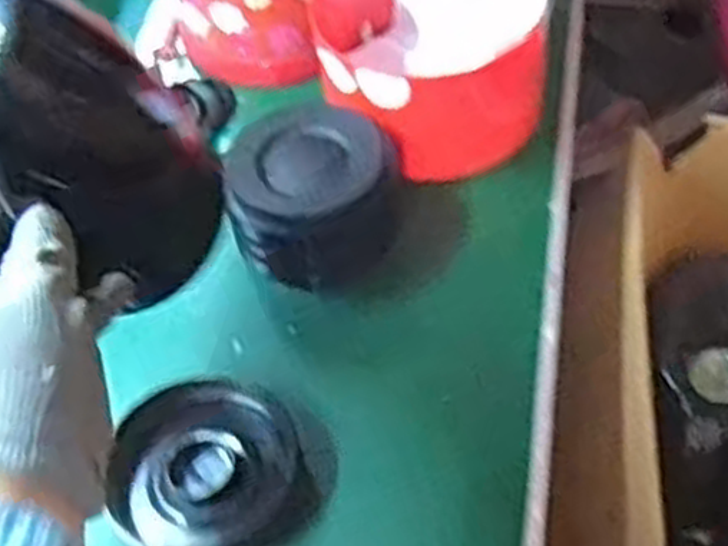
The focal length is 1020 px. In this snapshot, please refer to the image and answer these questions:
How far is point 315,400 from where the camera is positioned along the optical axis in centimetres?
69.0

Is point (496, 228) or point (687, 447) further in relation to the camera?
point (496, 228)

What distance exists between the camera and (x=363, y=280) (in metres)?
0.76

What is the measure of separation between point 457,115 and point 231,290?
0.676ft

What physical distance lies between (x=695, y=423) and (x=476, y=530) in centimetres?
18.2

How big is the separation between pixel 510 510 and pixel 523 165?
29.6cm

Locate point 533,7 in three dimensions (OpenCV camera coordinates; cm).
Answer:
(12.2, -18.6, 74.6)

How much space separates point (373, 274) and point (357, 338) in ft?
0.19

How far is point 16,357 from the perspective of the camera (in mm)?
370

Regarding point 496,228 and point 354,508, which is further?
point 496,228

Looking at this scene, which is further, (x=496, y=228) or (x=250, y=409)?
(x=496, y=228)

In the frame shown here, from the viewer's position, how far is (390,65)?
0.83 meters

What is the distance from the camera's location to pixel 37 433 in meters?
0.36

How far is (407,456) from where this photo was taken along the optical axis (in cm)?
65.1

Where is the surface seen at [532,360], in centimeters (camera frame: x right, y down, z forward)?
(11.2, 5.9, 66.7)

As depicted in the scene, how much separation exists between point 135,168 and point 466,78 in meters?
0.30

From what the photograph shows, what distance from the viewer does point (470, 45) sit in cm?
78.3

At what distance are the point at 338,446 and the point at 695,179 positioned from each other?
1.327ft

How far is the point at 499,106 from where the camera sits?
0.77 metres

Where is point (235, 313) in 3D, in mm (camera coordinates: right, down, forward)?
(-91, 30, 732)

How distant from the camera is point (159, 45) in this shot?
0.90 m
